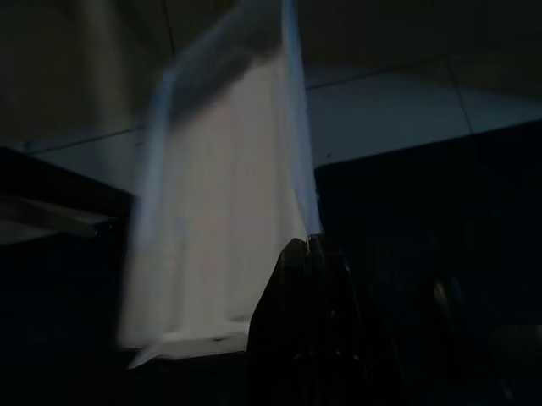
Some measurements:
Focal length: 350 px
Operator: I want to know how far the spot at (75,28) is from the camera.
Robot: 82.7 cm
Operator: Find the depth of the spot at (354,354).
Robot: 6.5 cm
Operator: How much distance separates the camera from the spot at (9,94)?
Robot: 83.1 cm
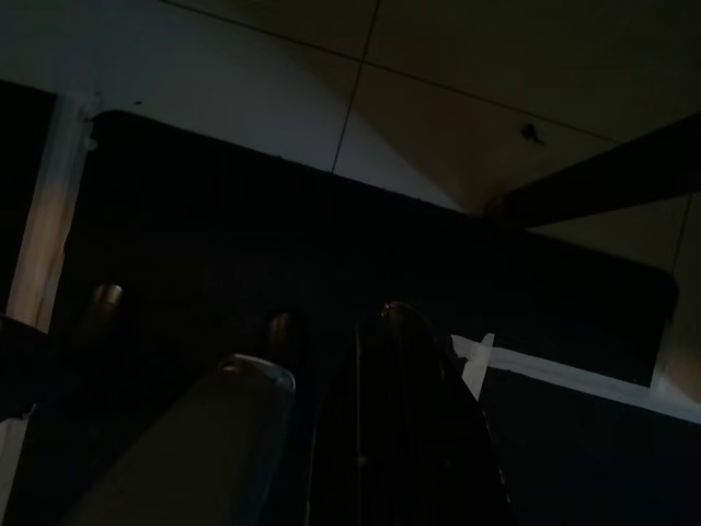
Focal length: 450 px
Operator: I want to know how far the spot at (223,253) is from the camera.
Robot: 62.6 cm
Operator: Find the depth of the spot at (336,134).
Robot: 65.3 cm
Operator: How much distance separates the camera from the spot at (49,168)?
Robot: 60.8 cm
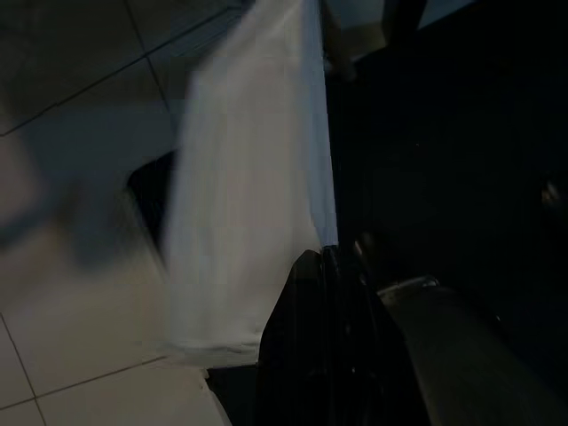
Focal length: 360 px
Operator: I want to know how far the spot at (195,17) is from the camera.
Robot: 68.7 cm
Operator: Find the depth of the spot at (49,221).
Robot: 86.0 cm
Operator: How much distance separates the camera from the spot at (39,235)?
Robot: 86.7 cm
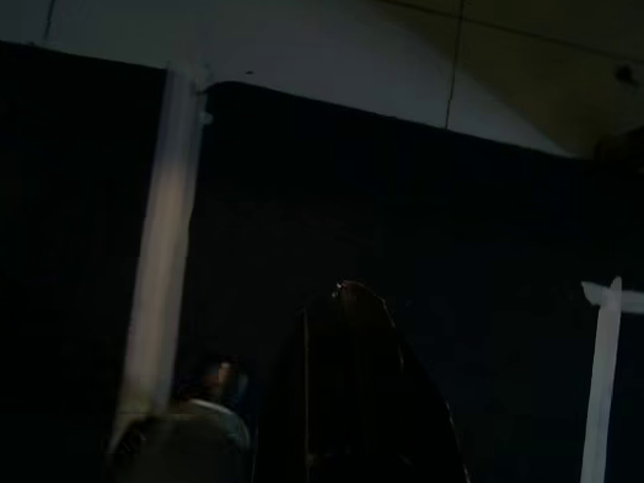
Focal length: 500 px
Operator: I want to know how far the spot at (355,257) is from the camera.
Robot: 66.6 cm
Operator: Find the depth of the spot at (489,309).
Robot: 69.6 cm
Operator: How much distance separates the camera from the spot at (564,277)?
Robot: 72.2 cm
